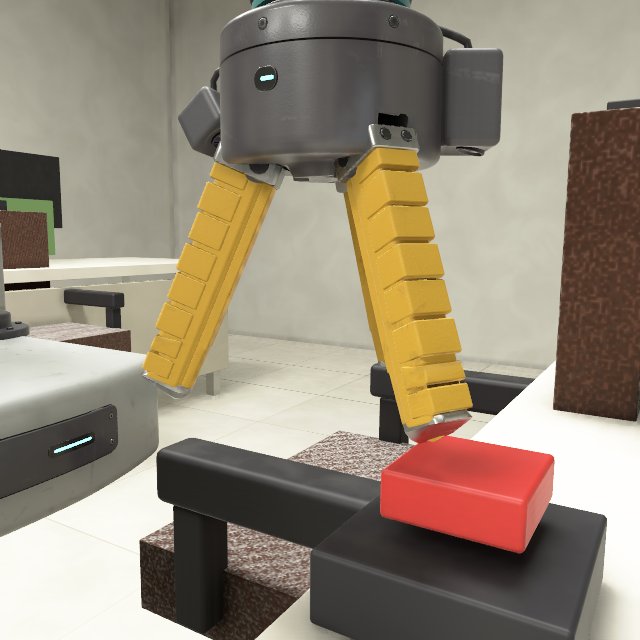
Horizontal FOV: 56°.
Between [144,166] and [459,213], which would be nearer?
[459,213]

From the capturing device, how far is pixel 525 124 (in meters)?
4.12

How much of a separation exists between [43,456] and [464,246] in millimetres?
4305

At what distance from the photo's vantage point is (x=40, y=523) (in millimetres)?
1910

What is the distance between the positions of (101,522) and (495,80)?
2.00 metres

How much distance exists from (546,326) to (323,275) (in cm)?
183.2

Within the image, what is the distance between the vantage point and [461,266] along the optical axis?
4.46m

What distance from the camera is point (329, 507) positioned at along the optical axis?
1.750ft

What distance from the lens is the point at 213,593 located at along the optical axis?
65.4cm

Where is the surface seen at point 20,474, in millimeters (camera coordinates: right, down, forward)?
(-171, 88, 344)

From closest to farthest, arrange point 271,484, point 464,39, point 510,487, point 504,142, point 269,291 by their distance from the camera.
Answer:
point 510,487 → point 464,39 → point 271,484 → point 504,142 → point 269,291

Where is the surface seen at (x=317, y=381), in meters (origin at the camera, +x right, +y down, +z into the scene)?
(-0.016, 0.391, 3.833)

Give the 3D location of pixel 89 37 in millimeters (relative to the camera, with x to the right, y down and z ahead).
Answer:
(-1880, -2305, 4917)

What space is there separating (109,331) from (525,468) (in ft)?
7.50

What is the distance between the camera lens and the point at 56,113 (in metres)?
4.71

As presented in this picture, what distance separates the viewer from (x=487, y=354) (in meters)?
4.44

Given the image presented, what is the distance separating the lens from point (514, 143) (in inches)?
164.37

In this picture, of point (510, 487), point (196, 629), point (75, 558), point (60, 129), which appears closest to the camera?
point (510, 487)

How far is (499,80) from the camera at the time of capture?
22.6 cm

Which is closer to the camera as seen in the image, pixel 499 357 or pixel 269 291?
pixel 499 357

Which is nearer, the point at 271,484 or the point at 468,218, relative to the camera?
the point at 271,484

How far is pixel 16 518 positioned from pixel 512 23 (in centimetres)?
456.0

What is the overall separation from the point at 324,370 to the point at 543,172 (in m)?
2.01
